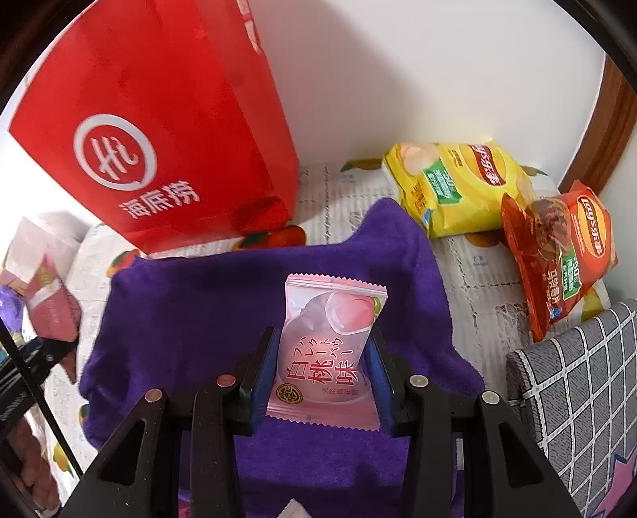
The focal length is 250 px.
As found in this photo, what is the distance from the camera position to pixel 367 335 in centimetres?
10.2

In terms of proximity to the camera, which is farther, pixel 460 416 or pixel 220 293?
pixel 220 293

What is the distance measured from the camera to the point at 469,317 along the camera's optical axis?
173 millimetres

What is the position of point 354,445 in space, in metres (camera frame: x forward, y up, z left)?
(0.137, -0.130, -0.025)

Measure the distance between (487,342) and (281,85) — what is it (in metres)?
0.310

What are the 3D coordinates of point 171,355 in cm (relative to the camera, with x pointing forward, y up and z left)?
(19.3, -9.0, 14.1)

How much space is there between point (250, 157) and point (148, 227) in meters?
0.156

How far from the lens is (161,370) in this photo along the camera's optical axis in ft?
0.609

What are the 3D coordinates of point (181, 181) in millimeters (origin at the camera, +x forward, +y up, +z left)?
(170, 63, 110)

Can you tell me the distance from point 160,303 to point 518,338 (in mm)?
346

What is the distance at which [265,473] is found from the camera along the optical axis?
131 mm

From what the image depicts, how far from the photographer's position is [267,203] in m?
0.212

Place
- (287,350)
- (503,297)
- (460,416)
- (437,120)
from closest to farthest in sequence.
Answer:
(460,416) → (287,350) → (503,297) → (437,120)

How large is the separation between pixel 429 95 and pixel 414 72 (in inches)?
1.30

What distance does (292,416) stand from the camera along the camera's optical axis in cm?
9.4

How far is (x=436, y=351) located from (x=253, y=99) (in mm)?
210

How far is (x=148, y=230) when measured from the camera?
230mm

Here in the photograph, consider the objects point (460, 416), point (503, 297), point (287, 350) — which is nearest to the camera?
point (460, 416)

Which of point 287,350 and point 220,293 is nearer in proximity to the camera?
point 287,350

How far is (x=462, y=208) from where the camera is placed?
0.185 m

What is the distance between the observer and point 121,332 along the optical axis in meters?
0.201

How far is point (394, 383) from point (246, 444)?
148mm
